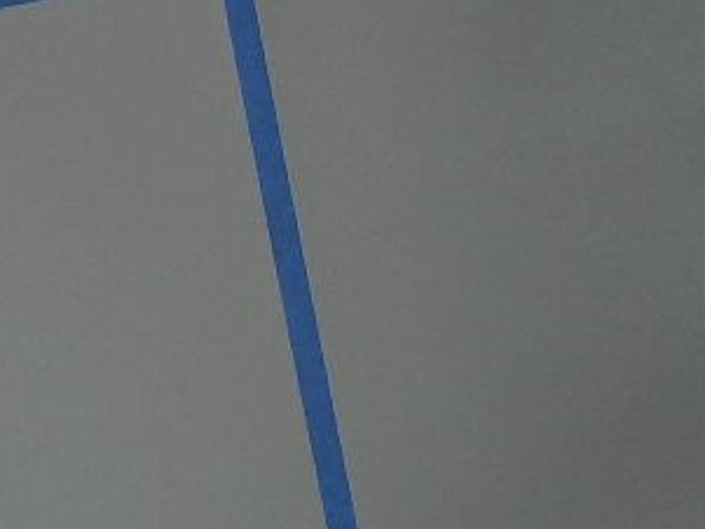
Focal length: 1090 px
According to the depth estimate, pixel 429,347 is 37 cm from the camera.
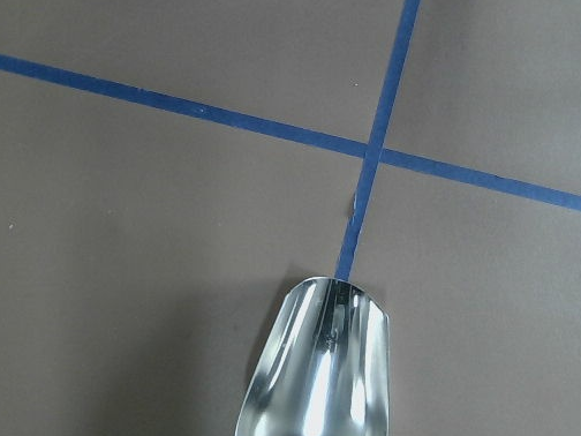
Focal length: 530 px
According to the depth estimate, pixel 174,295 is 36 cm from the camera.
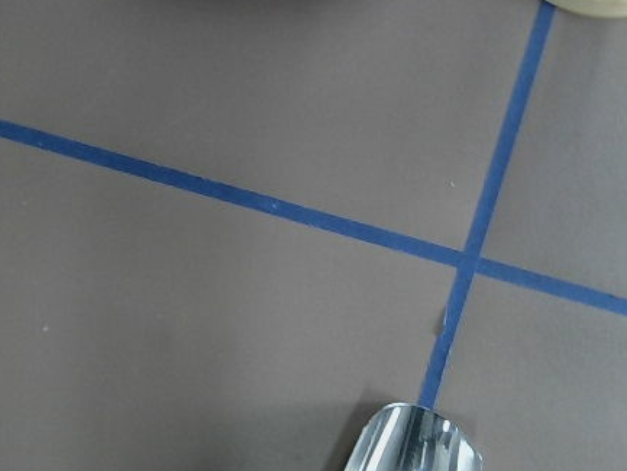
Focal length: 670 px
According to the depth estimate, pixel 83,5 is 38 cm from the camera.
